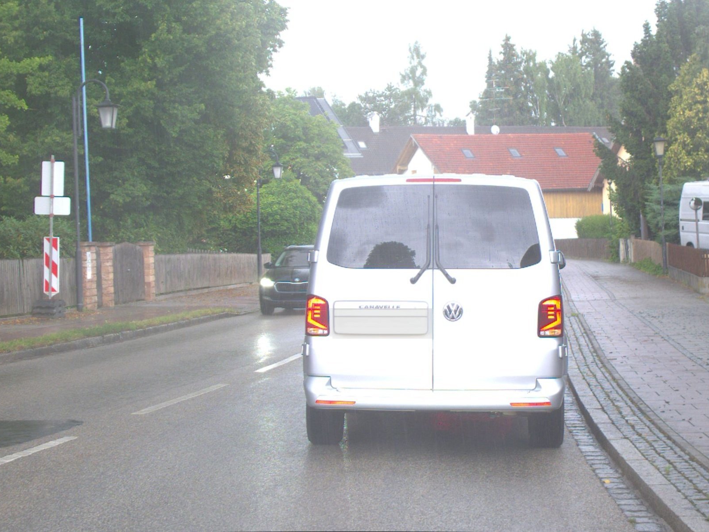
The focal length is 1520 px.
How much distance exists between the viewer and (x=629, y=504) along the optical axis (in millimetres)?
8812

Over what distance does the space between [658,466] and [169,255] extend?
2908 cm

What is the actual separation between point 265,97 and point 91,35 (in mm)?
6744

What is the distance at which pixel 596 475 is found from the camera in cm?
993

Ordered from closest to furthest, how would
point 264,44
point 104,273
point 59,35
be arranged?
1. point 104,273
2. point 59,35
3. point 264,44

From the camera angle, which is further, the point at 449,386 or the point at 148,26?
the point at 148,26

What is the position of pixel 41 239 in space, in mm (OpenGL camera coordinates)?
(-6177, 528, -29916)

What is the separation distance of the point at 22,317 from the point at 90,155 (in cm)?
537

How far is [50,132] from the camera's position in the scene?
36226mm

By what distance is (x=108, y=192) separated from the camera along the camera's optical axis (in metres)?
36.3

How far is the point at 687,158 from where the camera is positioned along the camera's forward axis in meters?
48.5

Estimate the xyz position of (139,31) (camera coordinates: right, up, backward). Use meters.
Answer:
(-5.41, 5.86, -38.18)

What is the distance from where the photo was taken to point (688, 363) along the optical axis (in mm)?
16695

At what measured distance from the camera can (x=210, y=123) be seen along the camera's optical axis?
41492 millimetres

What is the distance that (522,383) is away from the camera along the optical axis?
10076mm

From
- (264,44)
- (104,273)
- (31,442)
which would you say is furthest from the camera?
(264,44)

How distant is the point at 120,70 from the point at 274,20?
717cm

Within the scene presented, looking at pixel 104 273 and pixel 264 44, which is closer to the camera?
pixel 104 273

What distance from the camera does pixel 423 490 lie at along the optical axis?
32.1ft

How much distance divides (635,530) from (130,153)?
30.7 m

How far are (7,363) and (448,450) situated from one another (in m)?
9.48

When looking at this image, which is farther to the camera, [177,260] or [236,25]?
[177,260]

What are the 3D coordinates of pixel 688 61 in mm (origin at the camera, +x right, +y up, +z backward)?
(11430, 6953, -52042)
